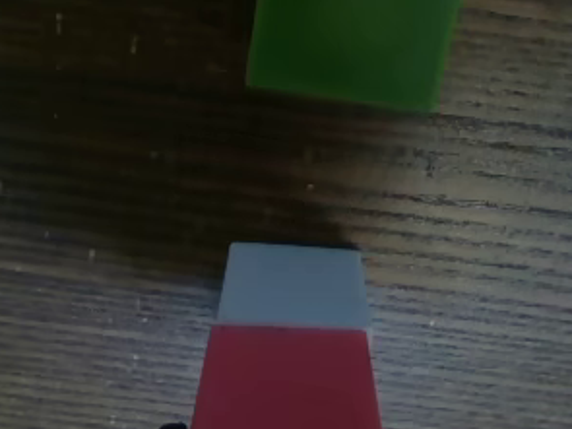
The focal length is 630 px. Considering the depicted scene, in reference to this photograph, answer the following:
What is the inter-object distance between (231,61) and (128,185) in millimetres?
31

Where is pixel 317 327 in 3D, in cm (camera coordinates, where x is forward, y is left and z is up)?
(10.1, -0.5, -1.8)

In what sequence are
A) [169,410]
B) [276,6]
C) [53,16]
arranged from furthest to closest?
[169,410], [53,16], [276,6]

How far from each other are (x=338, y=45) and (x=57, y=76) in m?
0.055

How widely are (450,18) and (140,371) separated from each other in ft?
0.322

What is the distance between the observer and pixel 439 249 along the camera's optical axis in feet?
0.408

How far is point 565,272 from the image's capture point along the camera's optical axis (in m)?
0.127

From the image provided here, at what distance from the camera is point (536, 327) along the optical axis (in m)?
0.132

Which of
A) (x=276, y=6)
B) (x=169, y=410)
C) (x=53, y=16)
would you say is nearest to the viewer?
(x=276, y=6)

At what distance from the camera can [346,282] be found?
0.113 m

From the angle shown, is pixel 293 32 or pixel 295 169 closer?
pixel 293 32

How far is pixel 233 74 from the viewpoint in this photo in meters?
0.110

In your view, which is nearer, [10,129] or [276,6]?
[276,6]

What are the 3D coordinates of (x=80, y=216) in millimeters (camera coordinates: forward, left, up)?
(122, 40, 0)

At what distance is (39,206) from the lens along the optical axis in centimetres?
12.1

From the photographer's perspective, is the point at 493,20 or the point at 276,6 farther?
the point at 493,20

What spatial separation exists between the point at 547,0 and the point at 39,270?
107 mm

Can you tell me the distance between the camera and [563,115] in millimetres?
113

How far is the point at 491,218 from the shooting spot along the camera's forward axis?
12.2 centimetres

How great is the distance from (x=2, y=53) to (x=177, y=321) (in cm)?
6.1

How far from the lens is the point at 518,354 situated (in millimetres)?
135

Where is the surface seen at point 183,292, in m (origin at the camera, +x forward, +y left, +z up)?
(0.129, 0.021, -0.016)

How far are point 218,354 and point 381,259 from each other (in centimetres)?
4.5
